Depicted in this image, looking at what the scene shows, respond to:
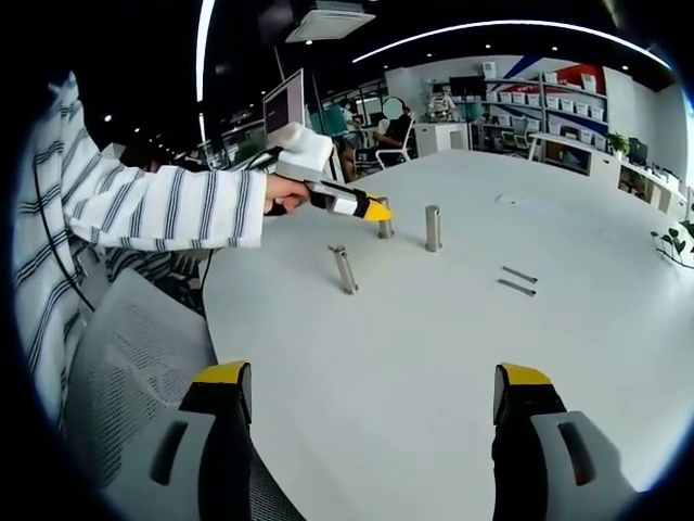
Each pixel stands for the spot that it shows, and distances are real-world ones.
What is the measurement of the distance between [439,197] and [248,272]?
43.0 centimetres

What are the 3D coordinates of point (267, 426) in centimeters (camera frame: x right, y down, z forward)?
(-8.5, 14.4, 15.6)

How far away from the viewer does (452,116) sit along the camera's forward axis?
11.519ft

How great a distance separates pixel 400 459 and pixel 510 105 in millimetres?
5612

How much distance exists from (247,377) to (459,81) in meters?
4.33

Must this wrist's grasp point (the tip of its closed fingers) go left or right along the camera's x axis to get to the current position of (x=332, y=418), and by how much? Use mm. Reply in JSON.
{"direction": "left", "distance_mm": 28}

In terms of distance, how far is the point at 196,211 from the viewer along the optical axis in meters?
0.21

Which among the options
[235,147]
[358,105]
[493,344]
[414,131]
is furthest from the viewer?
[358,105]

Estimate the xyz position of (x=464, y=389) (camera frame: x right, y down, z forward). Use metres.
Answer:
(0.085, 0.103, 0.157)

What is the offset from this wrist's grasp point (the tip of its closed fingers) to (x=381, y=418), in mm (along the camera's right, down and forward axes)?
(12, 60, 28)

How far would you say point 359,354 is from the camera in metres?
0.21

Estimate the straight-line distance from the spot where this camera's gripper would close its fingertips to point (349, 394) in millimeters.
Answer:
73

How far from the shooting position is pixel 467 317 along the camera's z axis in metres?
0.22

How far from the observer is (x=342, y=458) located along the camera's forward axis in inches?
5.07

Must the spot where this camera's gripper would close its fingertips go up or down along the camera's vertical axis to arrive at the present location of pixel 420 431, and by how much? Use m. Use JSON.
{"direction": "down", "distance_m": 0.065}

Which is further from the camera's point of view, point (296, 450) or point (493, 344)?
point (493, 344)

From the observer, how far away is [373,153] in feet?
6.96

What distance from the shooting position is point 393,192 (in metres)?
0.56

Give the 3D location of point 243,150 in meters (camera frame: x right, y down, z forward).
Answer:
(-2.498, -2.429, 3.950)

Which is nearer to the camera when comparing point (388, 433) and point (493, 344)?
point (388, 433)

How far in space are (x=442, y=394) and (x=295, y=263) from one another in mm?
297

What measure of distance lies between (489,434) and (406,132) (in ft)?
7.93

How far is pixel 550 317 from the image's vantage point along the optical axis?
18.2cm

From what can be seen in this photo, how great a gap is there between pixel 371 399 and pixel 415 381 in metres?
0.04

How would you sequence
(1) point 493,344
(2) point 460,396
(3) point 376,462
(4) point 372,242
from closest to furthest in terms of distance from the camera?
(3) point 376,462, (2) point 460,396, (1) point 493,344, (4) point 372,242

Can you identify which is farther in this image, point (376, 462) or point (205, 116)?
point (205, 116)

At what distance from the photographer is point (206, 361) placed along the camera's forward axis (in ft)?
0.77
